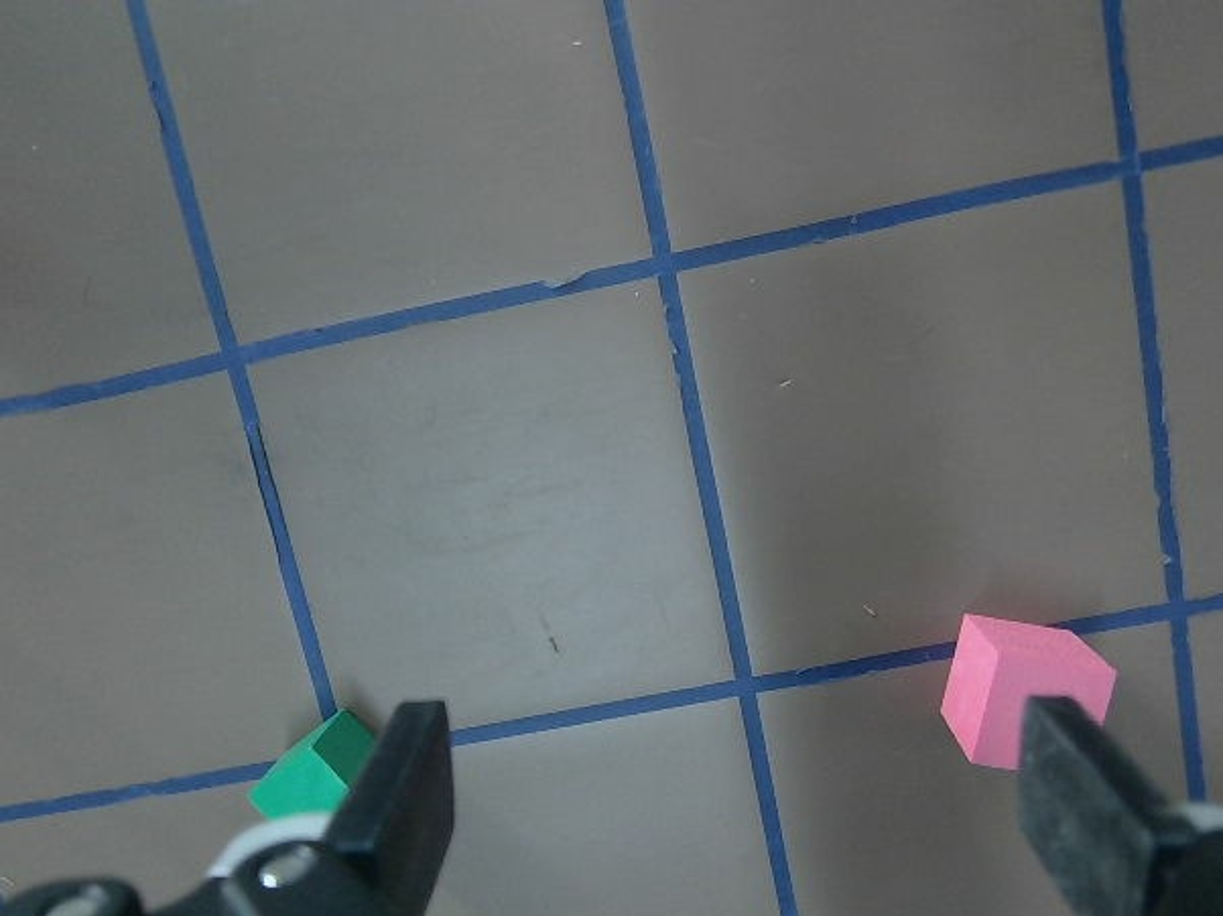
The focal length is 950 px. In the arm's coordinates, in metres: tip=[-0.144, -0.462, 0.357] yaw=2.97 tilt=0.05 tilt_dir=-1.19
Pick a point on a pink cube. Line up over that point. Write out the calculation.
Pink cube: at (1008, 661)
Spot straight below the gripper: (720, 447)
Gap right in the image ~ 0.139 m
Gap up in the image ~ -0.098 m
Image right, in the arm's axes = (cos(yaw), sin(yaw)) = (cos(2.97), sin(2.97)) = (-0.985, 0.171)
Image up, in the arm's axes = (-sin(yaw), cos(yaw)) = (-0.171, -0.985)
Move = gap right * image right + gap up * image up = 0.139 * (-0.985, 0.171) + (-0.098) * (-0.171, -0.985) = (-0.120, 0.120) m
New position = tip + move = (-0.144, -0.462) + (-0.120, 0.120) = (-0.264, -0.342) m
Length of the move = sqrt((-0.120)**2 + 0.120**2) = 0.170 m
Lined up already (within 0.02 m)? 0.170 >= 0.02, so no
